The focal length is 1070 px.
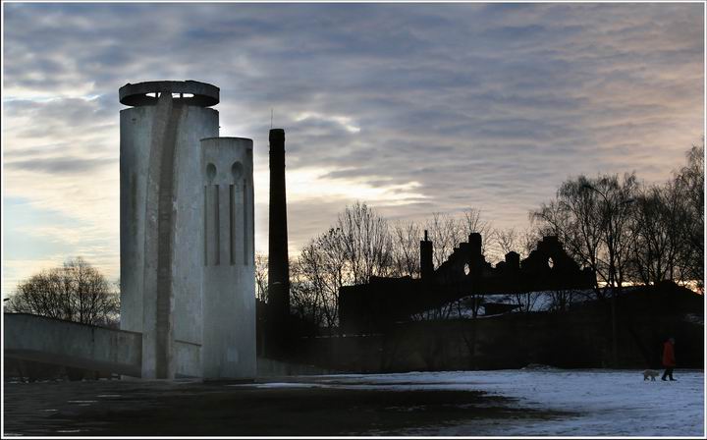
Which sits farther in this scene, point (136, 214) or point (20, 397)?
point (136, 214)

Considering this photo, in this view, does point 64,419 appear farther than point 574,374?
No

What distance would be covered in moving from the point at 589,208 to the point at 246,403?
43.7m

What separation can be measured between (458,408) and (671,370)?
40.4 feet

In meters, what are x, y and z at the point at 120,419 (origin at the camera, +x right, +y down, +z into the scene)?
(-4.77, 4.09, 21.83)

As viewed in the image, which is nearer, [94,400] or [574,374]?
[94,400]

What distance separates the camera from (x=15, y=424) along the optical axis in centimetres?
2131

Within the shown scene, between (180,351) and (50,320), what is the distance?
6.42m

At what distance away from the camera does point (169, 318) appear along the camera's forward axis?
4581cm

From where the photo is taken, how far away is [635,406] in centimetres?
2298

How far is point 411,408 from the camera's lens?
23953 millimetres

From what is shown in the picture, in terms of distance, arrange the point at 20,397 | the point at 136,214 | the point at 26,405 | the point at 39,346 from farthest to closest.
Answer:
1. the point at 136,214
2. the point at 39,346
3. the point at 20,397
4. the point at 26,405

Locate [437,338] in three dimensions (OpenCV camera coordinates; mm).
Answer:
(5595, 7886, 71062)

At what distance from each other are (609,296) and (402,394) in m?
44.1

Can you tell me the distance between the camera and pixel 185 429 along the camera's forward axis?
1911 centimetres

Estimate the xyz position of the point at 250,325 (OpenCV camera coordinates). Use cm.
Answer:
(-420, 432, 4369)

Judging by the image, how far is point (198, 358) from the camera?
4600 centimetres

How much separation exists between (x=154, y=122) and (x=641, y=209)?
32.7m

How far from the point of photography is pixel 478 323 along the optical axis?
70375mm

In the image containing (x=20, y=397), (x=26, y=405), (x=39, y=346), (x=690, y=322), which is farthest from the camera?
(x=690, y=322)

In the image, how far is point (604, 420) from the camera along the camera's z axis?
64.6ft

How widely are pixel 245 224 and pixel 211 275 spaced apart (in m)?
2.54

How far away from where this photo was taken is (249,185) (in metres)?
43.9
